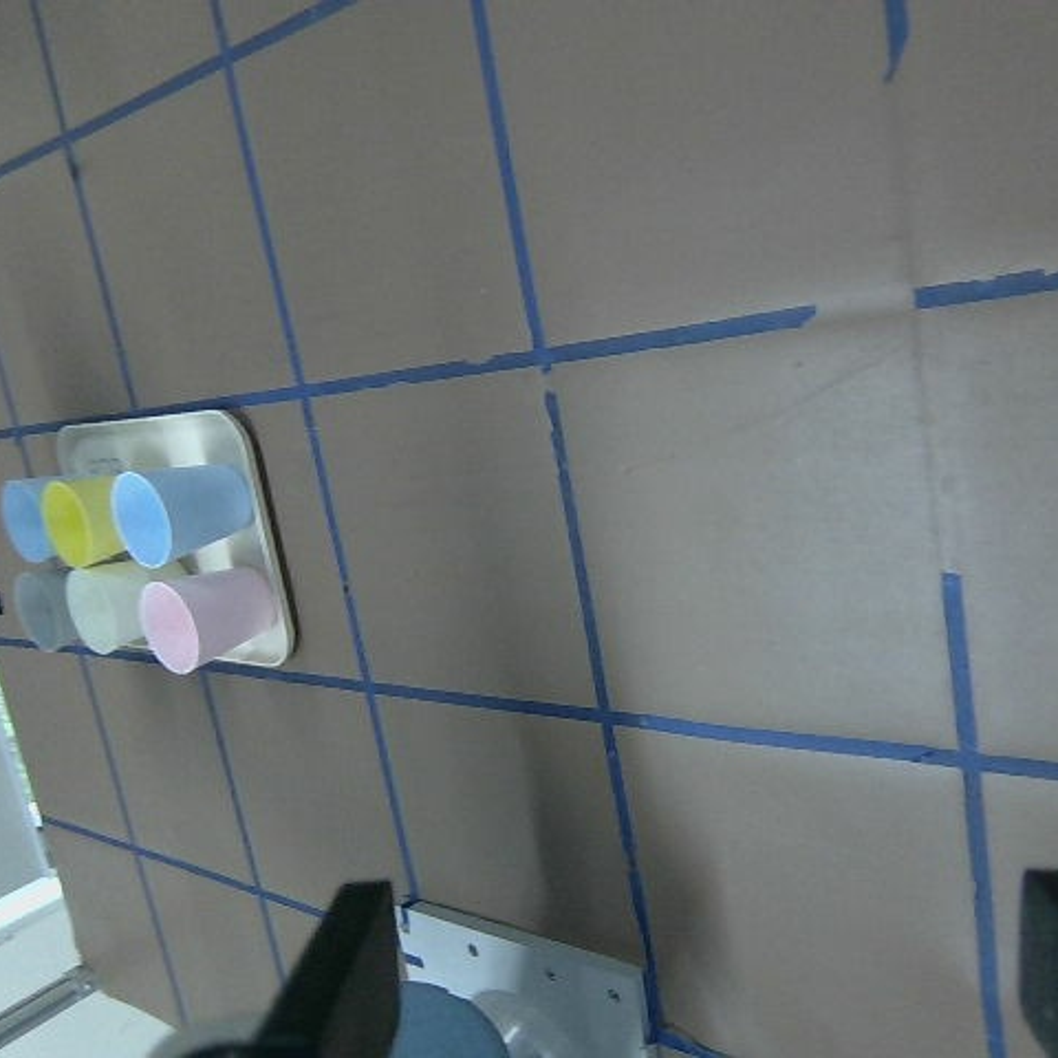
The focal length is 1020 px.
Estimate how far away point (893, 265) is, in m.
0.491
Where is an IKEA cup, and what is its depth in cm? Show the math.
Pixel: (76, 505)
Opposite edges: (75, 479), (86, 564)
Apparent size = sqrt((86 - 75)^2 + (564 - 479)^2) = 86 px
Physical size ≈ 7.2 cm
Distance = focal length * physical size / apparent size = 1020 * 7.2 / 86 = 85.4 cm
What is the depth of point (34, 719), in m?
1.229
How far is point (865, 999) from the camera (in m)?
0.616
